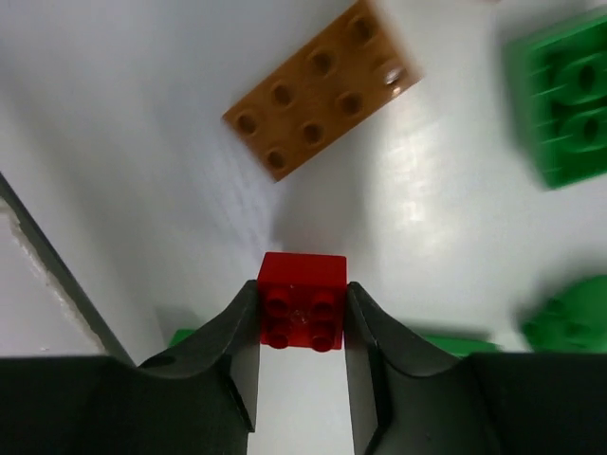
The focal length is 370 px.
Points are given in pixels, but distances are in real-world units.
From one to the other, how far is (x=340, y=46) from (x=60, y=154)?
12.0 centimetres

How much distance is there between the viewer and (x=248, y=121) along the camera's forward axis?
133 mm

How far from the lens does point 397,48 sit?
120 millimetres

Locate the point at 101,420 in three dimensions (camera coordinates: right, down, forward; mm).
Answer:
(-21, 19, 37)

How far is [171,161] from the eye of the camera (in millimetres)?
150

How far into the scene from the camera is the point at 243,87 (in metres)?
0.14

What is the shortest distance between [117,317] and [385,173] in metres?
0.15

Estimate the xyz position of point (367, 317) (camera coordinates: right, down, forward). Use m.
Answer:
(0.016, 0.023, 0.102)

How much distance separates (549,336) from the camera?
0.526 ft

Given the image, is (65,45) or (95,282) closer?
(65,45)

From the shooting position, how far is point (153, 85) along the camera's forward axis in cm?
13.7

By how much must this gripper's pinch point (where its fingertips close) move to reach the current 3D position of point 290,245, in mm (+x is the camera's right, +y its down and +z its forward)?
(-6, -15, 17)

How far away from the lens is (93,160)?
15.2 cm

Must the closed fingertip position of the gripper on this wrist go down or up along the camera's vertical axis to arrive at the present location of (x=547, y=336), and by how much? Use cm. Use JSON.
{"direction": "down", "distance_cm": 2.4}

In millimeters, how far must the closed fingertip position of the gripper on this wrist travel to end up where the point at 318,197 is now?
37

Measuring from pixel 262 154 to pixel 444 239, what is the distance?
0.277 feet

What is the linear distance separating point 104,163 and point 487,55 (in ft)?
0.49

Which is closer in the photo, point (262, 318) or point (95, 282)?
point (262, 318)

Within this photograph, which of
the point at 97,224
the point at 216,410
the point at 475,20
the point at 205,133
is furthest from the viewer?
the point at 97,224

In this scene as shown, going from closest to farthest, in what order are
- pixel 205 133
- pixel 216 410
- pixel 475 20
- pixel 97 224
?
pixel 216 410
pixel 475 20
pixel 205 133
pixel 97 224

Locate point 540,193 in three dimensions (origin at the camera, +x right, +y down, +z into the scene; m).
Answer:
(0.092, -0.015, 0.147)

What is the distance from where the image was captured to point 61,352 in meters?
0.20

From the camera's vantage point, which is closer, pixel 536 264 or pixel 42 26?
pixel 42 26

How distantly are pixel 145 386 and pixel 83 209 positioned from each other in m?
0.15

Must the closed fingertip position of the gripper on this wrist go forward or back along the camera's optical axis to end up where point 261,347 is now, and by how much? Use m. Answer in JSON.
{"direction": "forward", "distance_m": 0.047}

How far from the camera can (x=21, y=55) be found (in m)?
0.14

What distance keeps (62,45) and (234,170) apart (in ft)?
0.24
